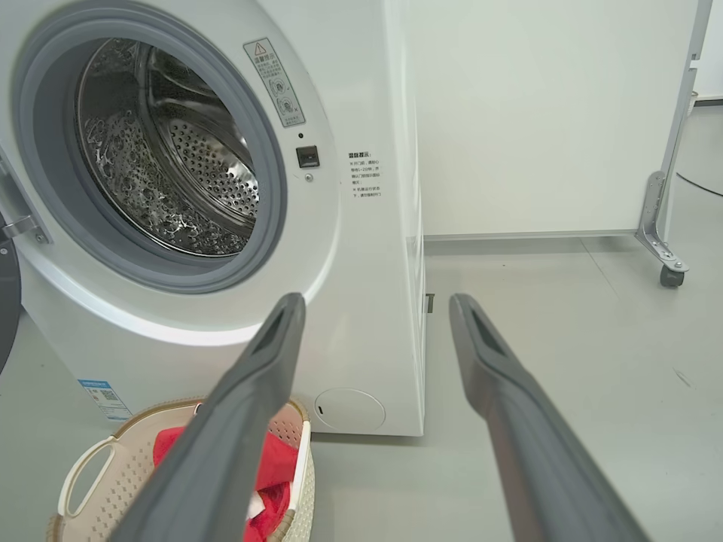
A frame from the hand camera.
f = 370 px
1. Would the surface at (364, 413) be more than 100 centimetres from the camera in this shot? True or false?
false
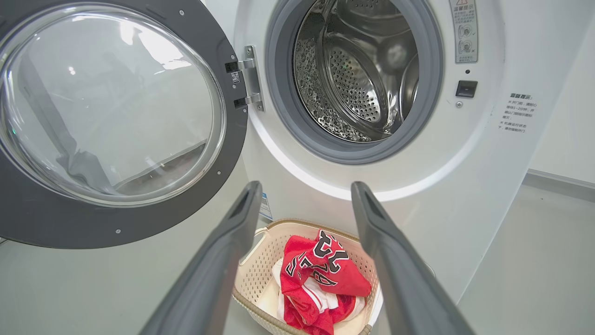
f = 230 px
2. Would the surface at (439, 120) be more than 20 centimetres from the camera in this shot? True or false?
true
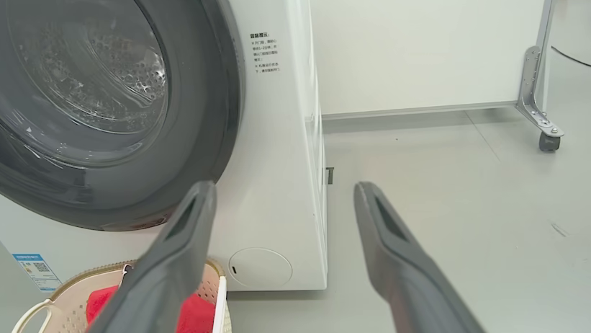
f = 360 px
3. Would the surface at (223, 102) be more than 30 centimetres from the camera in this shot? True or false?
true
